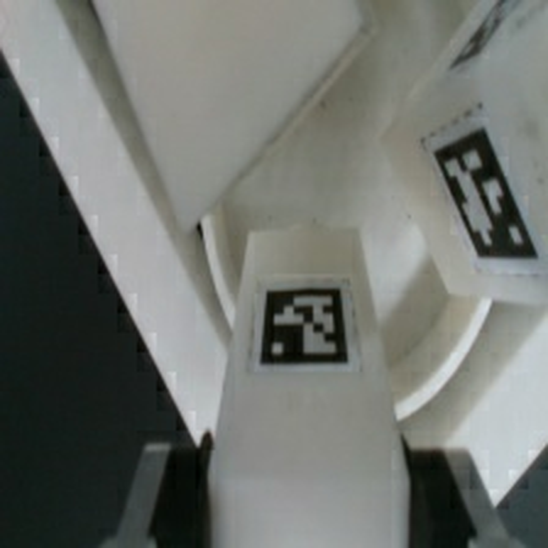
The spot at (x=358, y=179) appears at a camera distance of 146 millimeters.
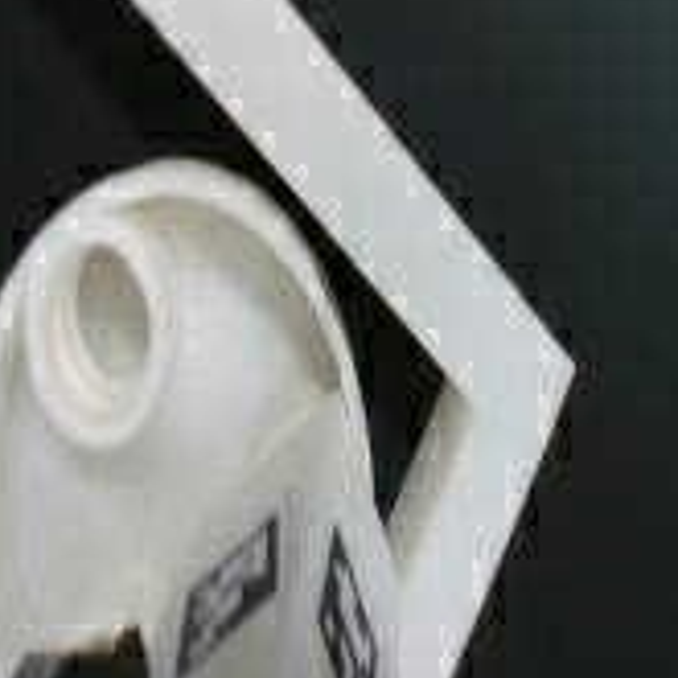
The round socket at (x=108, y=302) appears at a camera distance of 179 millimeters.
